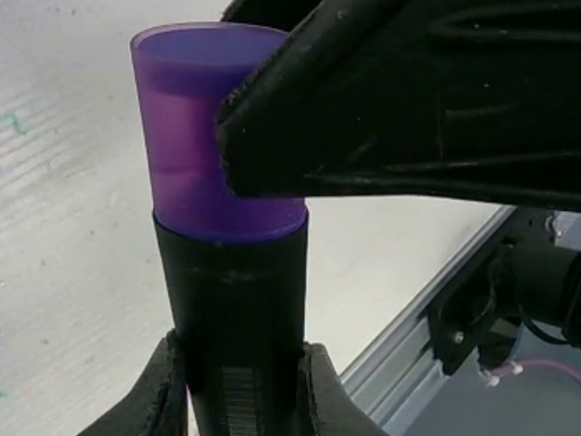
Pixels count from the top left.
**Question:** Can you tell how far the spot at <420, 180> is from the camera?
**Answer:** about 9.7 cm

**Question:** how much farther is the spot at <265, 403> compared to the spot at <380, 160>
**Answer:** about 3.3 cm

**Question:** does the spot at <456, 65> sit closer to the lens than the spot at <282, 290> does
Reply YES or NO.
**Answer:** YES

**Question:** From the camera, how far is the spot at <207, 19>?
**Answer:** about 28.7 cm

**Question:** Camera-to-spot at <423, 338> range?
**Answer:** about 47.7 cm

